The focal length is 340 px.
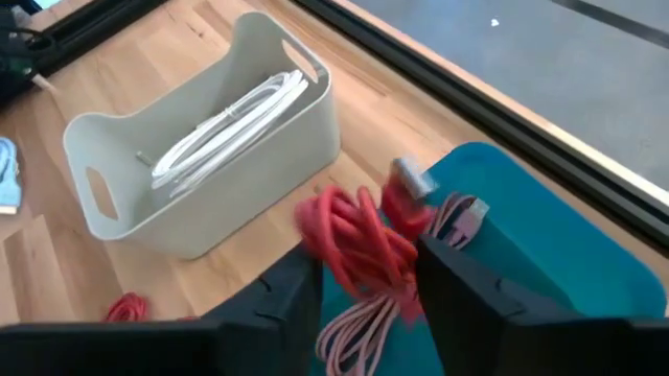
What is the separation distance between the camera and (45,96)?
0.435 m

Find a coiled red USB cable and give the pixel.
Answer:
(355, 245)

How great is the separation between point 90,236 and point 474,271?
0.360 m

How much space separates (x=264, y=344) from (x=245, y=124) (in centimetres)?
17.8

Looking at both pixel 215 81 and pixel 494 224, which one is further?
pixel 215 81

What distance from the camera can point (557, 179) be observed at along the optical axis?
9.95 inches

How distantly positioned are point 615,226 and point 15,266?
1.665ft

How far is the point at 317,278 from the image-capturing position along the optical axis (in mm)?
88

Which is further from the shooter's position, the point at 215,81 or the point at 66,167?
the point at 66,167

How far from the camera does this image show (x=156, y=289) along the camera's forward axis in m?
0.278

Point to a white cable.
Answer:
(226, 119)

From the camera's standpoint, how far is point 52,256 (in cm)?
31.6

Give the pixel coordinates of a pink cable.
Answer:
[459,218]

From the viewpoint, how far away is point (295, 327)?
0.066 meters

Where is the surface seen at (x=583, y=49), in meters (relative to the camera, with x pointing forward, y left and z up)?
(1.379, -1.000, 0.572)

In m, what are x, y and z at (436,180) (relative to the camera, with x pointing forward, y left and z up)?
(0.215, -0.061, 0.005)

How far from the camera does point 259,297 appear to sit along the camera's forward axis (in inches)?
2.57

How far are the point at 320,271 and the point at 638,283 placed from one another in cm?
16.5

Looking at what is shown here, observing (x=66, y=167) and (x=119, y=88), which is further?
(x=119, y=88)

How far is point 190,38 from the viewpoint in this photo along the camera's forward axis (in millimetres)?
433
